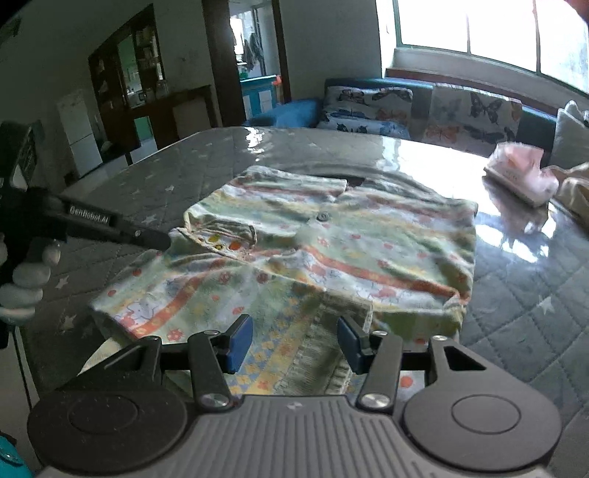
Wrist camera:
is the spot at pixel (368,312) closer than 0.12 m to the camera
no
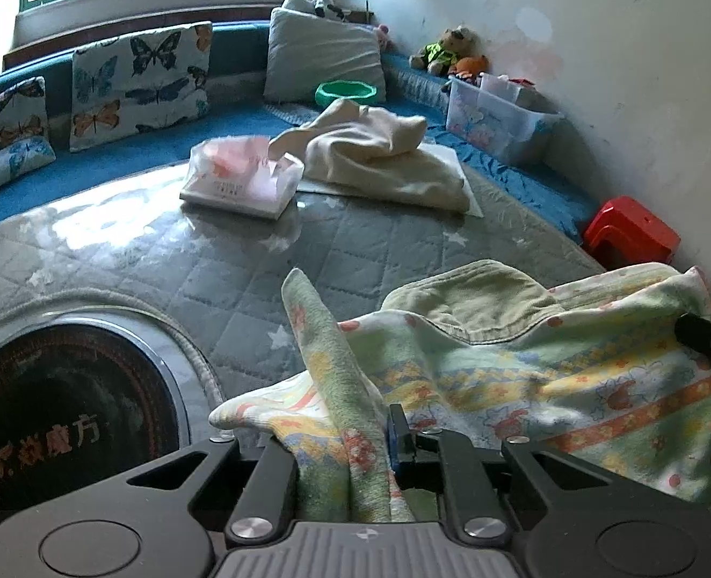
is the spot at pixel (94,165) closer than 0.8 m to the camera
no
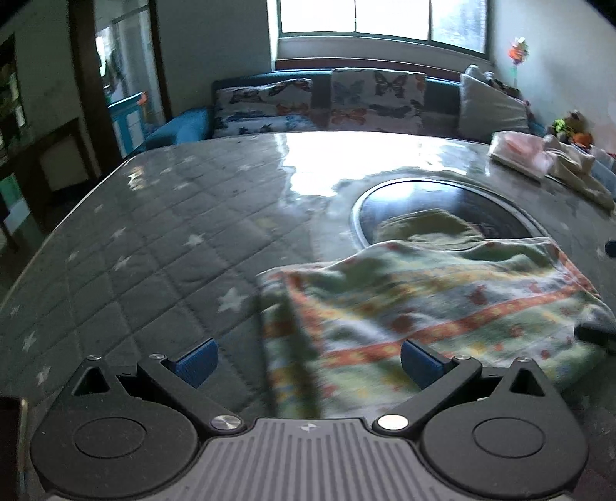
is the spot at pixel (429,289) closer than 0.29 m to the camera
yes
